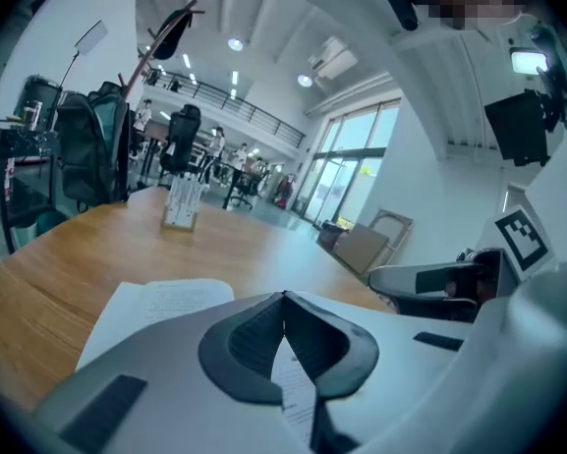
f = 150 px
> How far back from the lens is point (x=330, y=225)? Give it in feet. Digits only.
10.6
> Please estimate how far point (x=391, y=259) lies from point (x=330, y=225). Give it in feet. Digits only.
4.7
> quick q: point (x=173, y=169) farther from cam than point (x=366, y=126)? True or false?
false
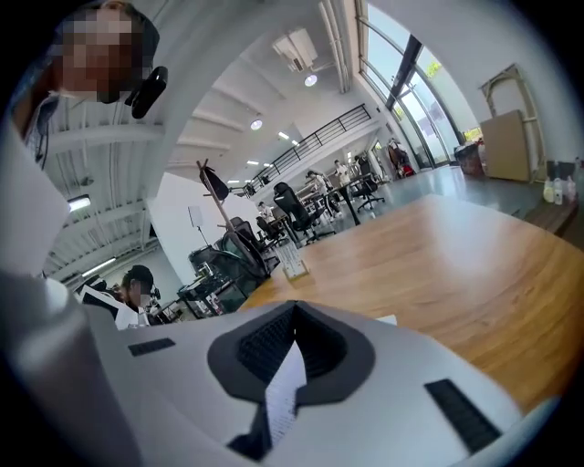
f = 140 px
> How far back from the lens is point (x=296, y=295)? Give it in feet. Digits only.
1.4
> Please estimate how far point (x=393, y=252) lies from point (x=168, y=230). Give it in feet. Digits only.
11.2
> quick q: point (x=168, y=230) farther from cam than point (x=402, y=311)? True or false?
true
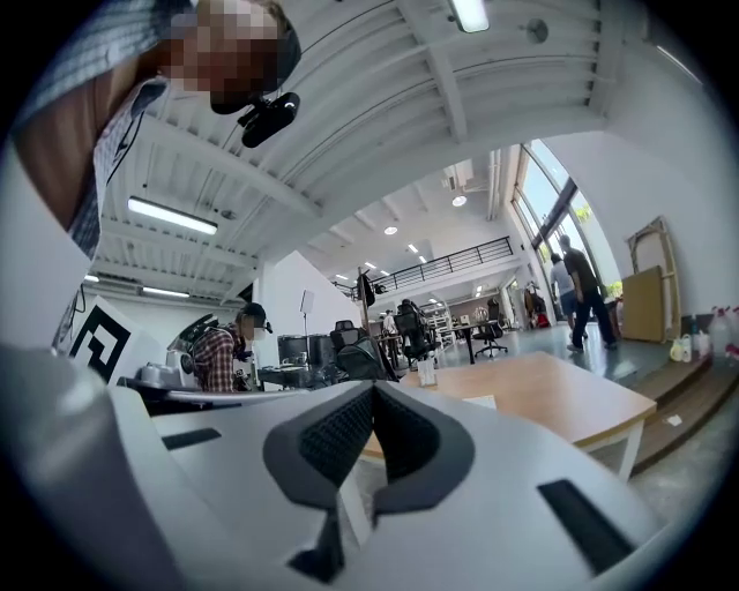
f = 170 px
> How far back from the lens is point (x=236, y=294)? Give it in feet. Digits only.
12.9
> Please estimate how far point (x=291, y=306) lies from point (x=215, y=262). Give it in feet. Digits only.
6.1
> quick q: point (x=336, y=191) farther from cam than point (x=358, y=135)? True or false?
true
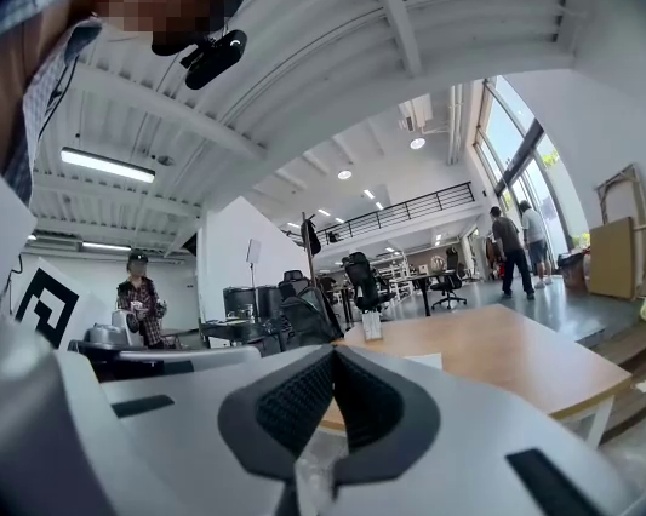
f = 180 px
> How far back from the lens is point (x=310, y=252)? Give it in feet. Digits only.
4.7
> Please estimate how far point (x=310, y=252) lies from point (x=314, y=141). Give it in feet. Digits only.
4.1
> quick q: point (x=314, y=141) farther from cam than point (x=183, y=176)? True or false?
false
